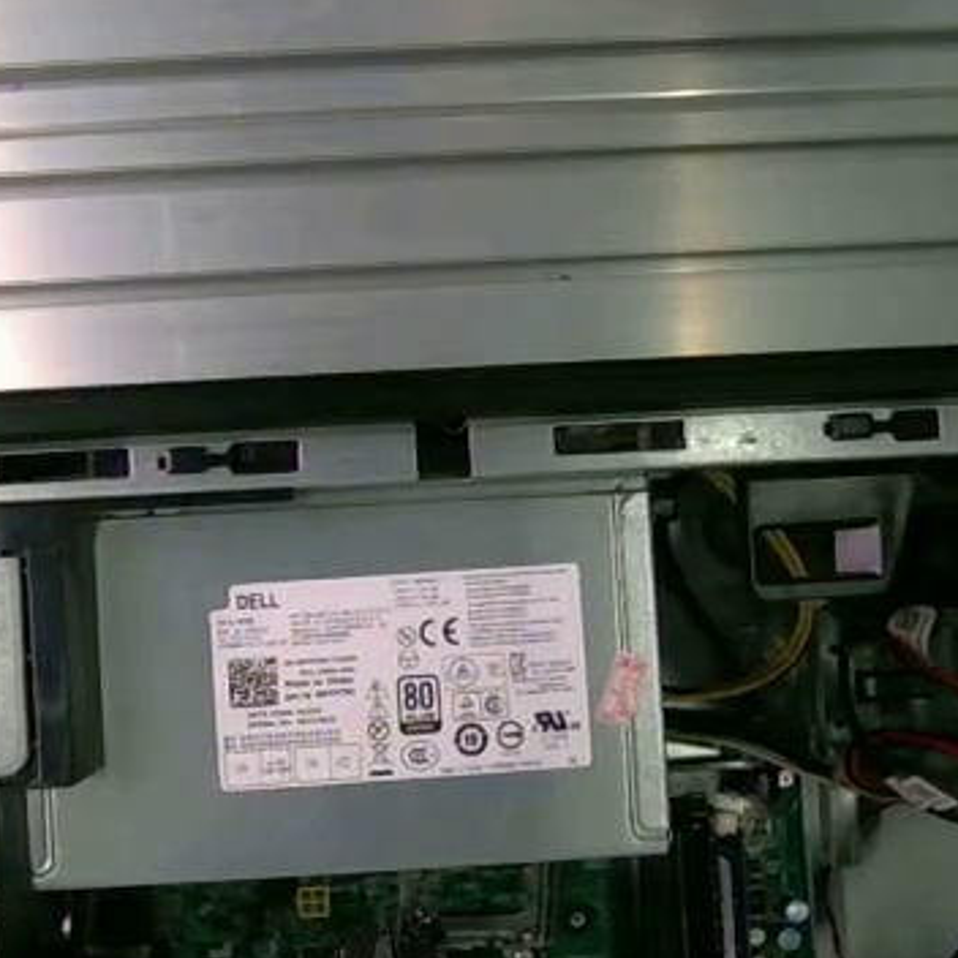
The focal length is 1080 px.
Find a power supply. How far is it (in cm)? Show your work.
Pixel: (376, 684)
Opposite edges: (332, 496), (352, 868)
Size in the image = sqrt((352 - 332)**2 + (868 - 496)**2) = 373 px
Physical size ~ 7.7 cm
Depth = focal length * physical size / size in the image = 1080 * 7.7 / 373 = 22.3 cm
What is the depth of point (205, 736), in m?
0.222
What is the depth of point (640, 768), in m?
0.224
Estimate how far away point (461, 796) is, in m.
0.224
